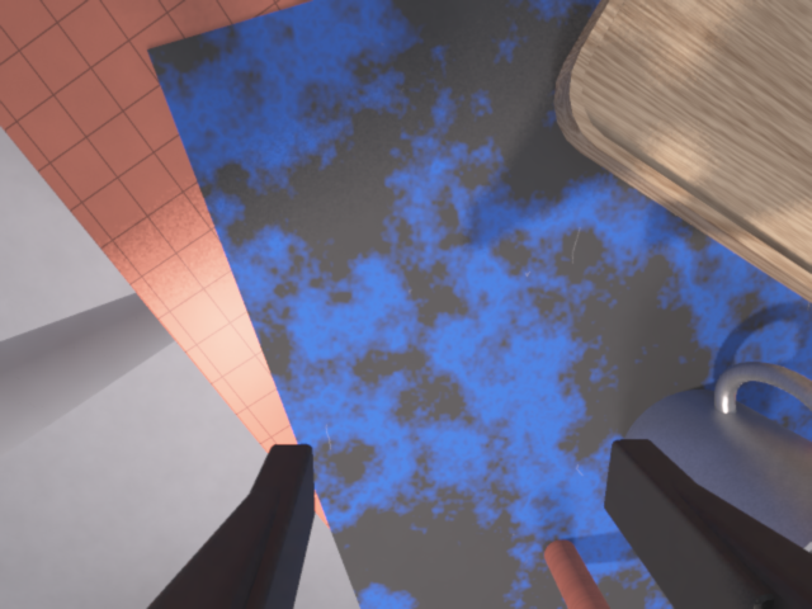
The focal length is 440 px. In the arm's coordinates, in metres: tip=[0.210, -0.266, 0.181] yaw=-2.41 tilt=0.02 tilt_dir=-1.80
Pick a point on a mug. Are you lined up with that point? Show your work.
Mug: pixel (740, 447)
Going straight down, the gripper lands at: (413, 318)
Gap right in the image ≈ 0.159 m
Gap up in the image ≈ -0.052 m
Image right, in the arm's axes = (cos(yaw), sin(yaw)) = (cos(-2.41), sin(-2.41)) = (-0.744, -0.668)
Image up, in the arm's axes = (-sin(yaw), cos(yaw)) = (0.668, -0.744)
Move = gap right × image right + gap up × image up = 0.159 × (-0.744, -0.668) + (-0.052) × (0.668, -0.744) = (-0.153, -0.068) m
Target = tip + move = (0.210, -0.266) + (-0.153, -0.068) = (0.057, -0.334) m
Length of the move = √((-0.153)² + (-0.068)²) = 0.167 m
Lined up (within 0.02 m)? 0.167 ≥ 0.02, so no
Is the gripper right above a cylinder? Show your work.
Cylinder: pixel (574, 576)
Going straight down, the gripper lands at: (413, 318)
Gap right in the image ≈ 0.097 m
Gap up in the image ≈ -0.153 m
Image right, in the arm's axes = (cos(yaw), sin(yaw)) = (cos(-2.41), sin(-2.41)) = (-0.744, -0.668)
Image up, in the arm's axes = (-sin(yaw), cos(yaw)) = (0.668, -0.744)
Move = gap right × image right + gap up × image up = 0.097 × (-0.744, -0.668) + (-0.153) × (0.668, -0.744) = (-0.174, 0.049) m
Target = tip + move = (0.210, -0.266) + (-0.174, 0.049) = (0.036, -0.217) m
Length of the move = √((-0.174)² + 0.049²) = 0.181 m
Lined up (within 0.02 m)? 0.181 ≥ 0.02, so no
